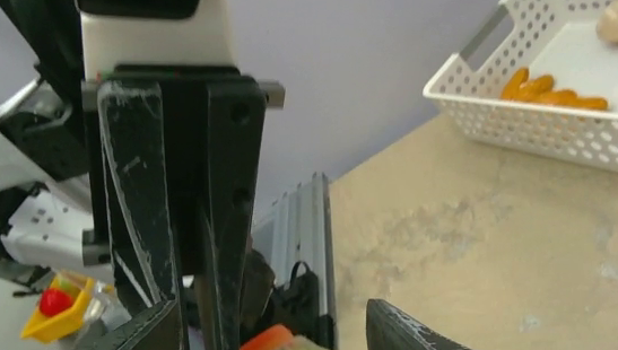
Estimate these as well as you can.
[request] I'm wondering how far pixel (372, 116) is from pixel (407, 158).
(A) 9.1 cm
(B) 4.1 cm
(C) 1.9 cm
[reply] (A) 9.1 cm
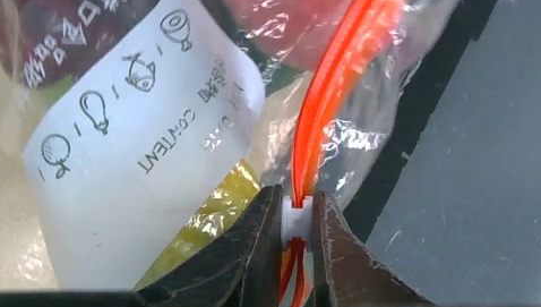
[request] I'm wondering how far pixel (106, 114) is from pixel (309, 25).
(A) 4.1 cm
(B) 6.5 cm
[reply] (B) 6.5 cm
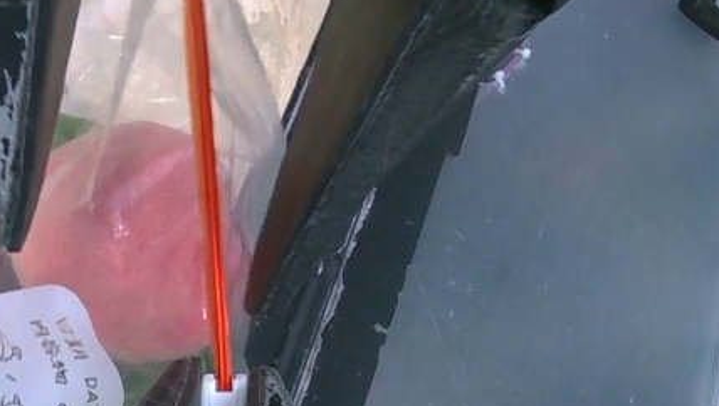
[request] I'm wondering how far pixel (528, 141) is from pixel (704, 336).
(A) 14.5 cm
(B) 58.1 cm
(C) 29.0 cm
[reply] (C) 29.0 cm
